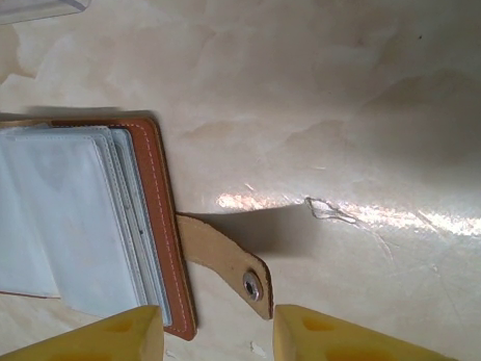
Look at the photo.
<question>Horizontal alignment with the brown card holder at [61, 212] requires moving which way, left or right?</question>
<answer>Left.</answer>
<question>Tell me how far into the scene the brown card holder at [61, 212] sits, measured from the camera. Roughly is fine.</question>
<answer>19 cm.</answer>
